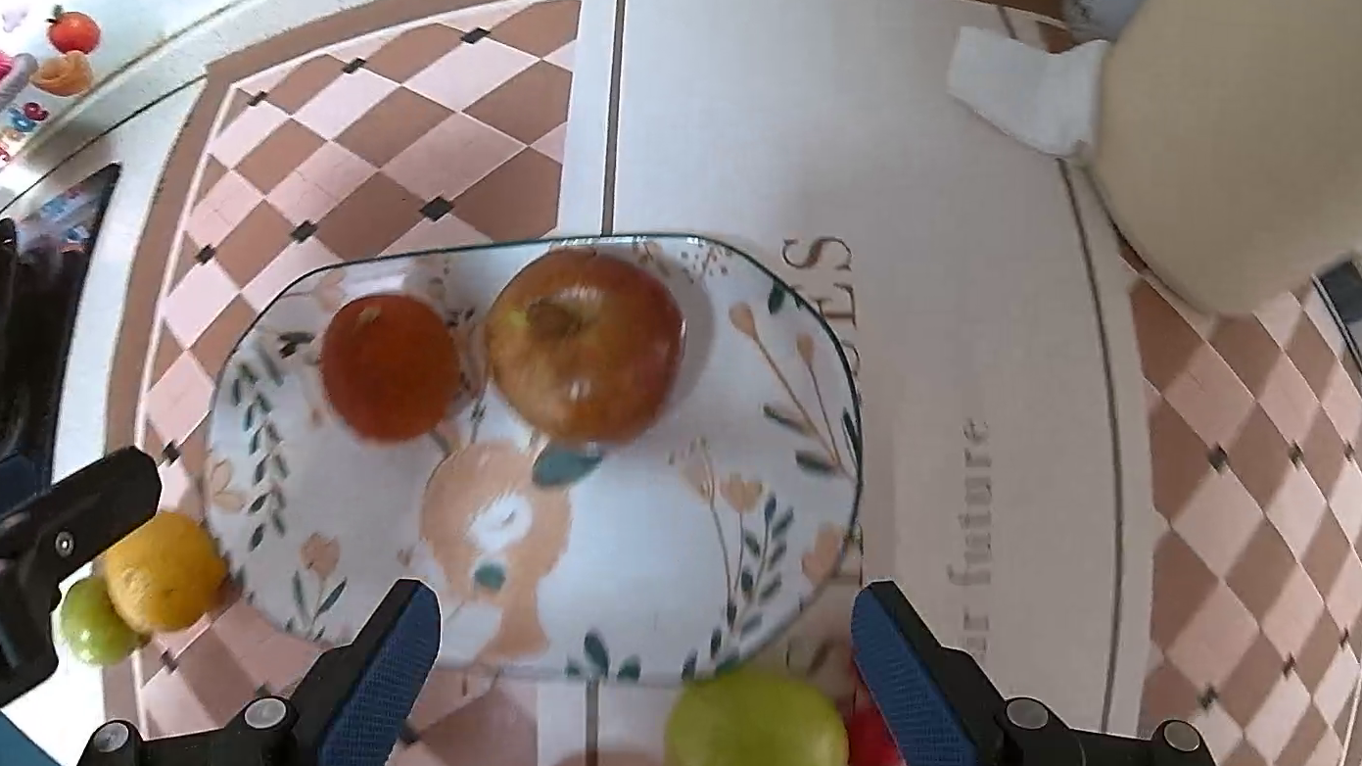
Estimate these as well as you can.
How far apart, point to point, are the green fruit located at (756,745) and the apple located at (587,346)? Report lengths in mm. 130 millimetres
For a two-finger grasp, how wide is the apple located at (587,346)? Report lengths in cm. 6.1 centimetres
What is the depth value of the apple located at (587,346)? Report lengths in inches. 6.8 inches
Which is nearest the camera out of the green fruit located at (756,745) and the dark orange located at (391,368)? the green fruit
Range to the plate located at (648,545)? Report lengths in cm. 21.5 centimetres
